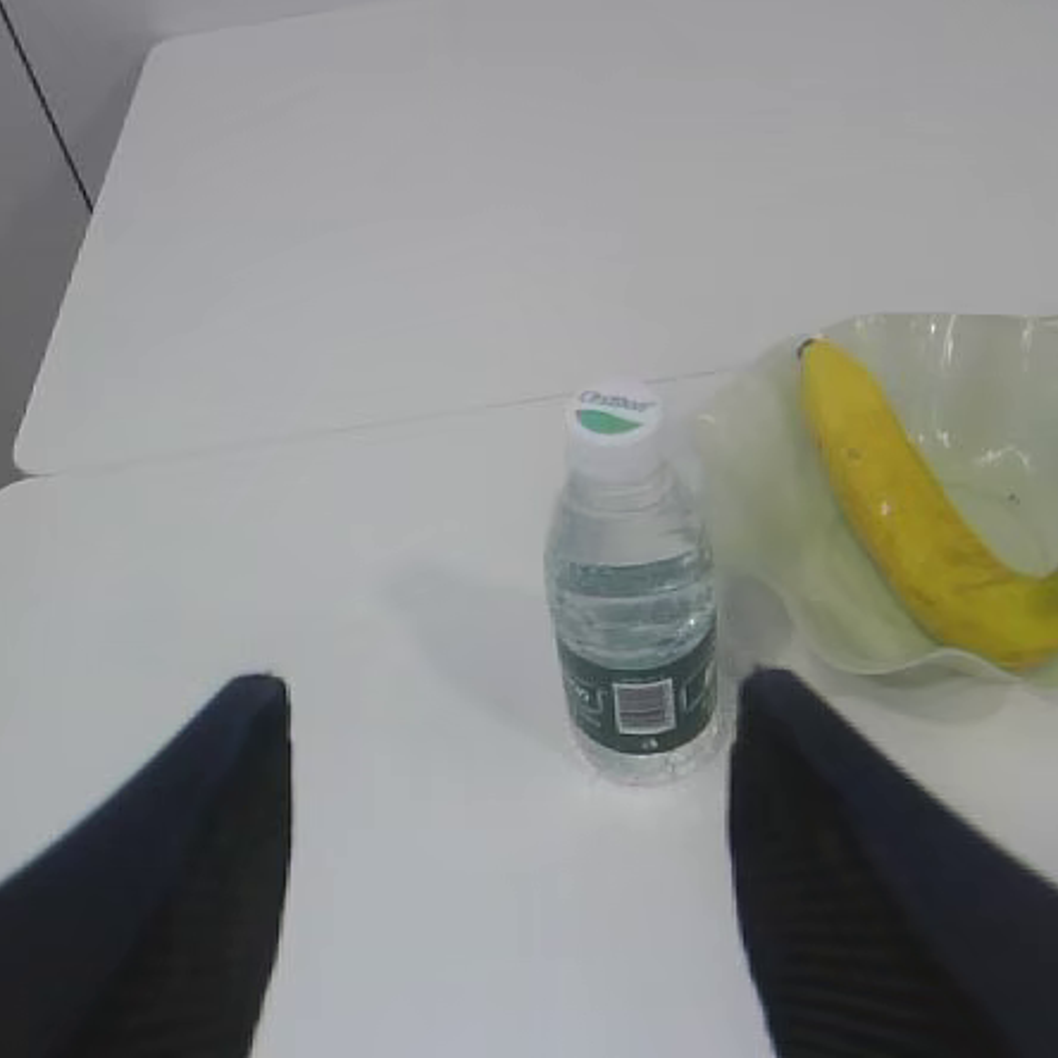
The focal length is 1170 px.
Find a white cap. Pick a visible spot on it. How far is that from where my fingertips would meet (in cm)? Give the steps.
Where the fingertips would meet: pixel (507, 754), depth ≈ 12.0 cm
White cap: pixel (615, 415), depth ≈ 35.0 cm
Forward = object depth − fingertip depth = 35.0 − 12.0 = 23.0 cm
Right of the fingertips ≈ 3.7 cm
Down from the fingertips ≈ -4.1 cm
Total distance = √(forward² + right² + down²) = √(23.0² + 3.7² + (-4.1)²) = 23.7 cm
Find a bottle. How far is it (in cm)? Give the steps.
Location: (625, 551)
Opposite edges: (546, 589), (710, 576)
Span in the image = √((710 − 546)² + (589 − 576)²) = 165 px
Real span ≈ 5.6 cm
Distance = focal length × real span ÷ span in the image = 1170 × 5.6 ÷ 165 = 39.7 cm
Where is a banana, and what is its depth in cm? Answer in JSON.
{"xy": [980, 606], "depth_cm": 43.9}
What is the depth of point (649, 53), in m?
0.89
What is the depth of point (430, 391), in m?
0.64
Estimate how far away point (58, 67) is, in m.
1.09
